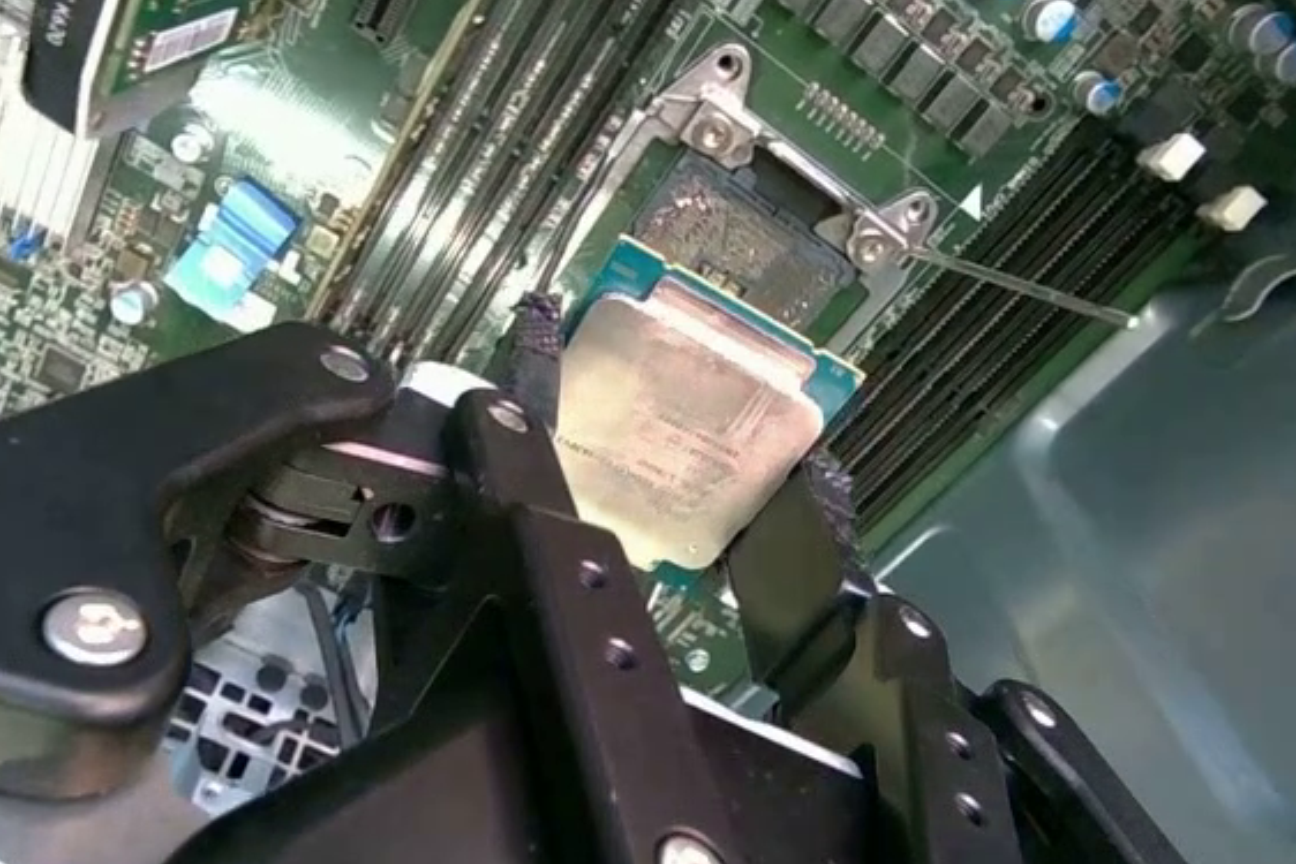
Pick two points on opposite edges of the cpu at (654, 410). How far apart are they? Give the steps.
Real size ≈ 4.2 cm
Endpoints: (561, 354), (778, 485)
Size in pixels = √((778 − 561)² + (485 − 354)²) = 253 px
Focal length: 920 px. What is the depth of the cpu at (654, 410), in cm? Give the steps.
Distance from the camera = focal length × real size ÷ size in pixels = 920 × 4.2 ÷ 253 = 15.3 cm
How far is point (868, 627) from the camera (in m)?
0.119
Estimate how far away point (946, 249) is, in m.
0.218
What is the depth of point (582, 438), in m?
0.145
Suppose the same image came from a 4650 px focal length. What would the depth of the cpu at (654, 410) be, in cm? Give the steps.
Distance from the camera = focal length × real size ÷ size in pixels = 4650 × 4.2 ÷ 253 = 77.2 cm
